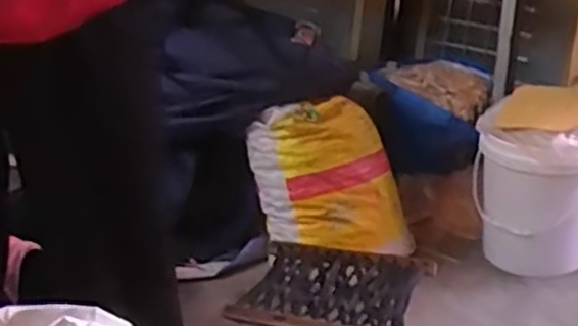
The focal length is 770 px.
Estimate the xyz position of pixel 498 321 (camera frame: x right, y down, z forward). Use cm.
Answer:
(47.3, 35.6, 171.0)

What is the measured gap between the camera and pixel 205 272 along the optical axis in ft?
6.997

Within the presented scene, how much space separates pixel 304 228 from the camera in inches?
74.64

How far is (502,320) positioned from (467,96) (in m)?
0.696

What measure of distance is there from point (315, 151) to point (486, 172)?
438 millimetres

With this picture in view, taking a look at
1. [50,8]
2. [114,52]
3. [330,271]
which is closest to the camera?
[50,8]

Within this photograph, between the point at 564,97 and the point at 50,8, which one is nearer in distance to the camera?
the point at 50,8

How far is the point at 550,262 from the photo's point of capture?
1.833 metres

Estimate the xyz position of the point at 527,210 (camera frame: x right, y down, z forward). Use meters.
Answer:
(0.556, 0.109, 1.774)

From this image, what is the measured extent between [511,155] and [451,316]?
393 mm

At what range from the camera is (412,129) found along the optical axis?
223.5 centimetres

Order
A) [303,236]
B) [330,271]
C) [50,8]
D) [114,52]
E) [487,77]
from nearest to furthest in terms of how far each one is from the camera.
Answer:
1. [50,8]
2. [114,52]
3. [330,271]
4. [303,236]
5. [487,77]

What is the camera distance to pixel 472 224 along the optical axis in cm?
211.0

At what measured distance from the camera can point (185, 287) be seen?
7.007 feet

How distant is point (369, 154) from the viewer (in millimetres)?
1830

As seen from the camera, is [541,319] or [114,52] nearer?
[114,52]

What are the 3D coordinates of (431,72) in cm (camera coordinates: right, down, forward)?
(41.9, -26.7, 226.1)

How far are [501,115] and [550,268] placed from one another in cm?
39.6

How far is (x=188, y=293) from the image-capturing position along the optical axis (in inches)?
83.47

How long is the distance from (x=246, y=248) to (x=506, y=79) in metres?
0.865

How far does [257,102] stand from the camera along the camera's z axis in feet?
6.589

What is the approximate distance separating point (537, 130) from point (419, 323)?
0.516m
